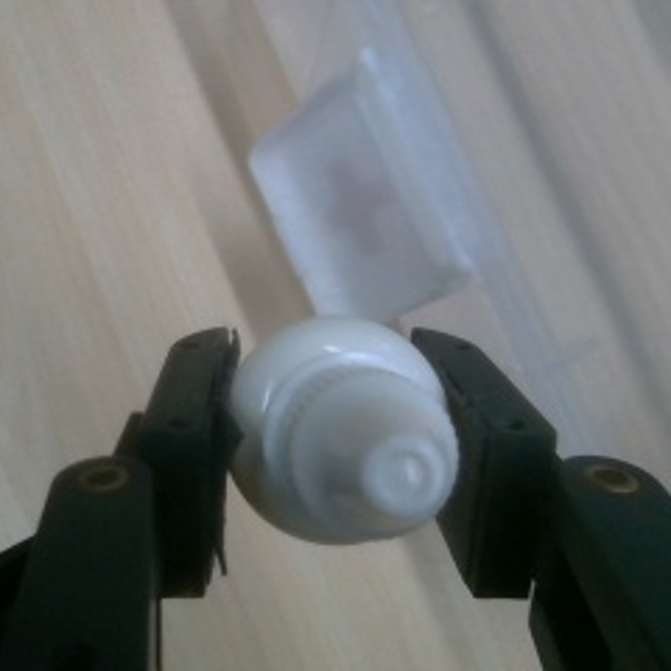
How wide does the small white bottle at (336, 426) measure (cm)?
2.8 cm.
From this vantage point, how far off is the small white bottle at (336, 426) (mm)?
72 mm.
